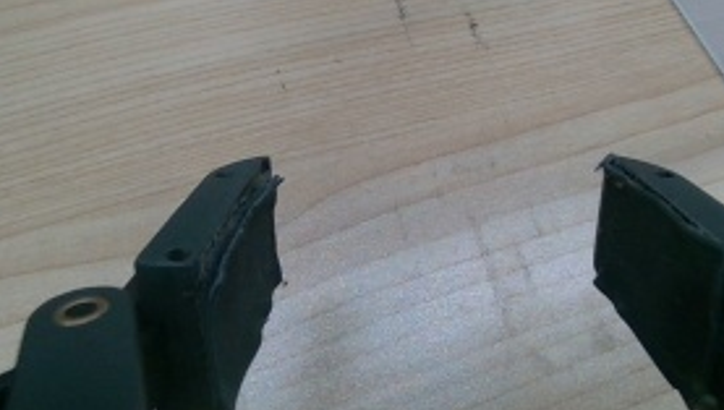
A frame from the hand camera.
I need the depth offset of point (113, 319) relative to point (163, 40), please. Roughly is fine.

-119mm

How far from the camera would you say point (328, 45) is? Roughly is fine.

180mm

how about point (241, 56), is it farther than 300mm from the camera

No

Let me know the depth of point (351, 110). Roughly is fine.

171mm

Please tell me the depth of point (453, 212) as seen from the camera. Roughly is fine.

156mm

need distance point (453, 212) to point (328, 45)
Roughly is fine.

69mm

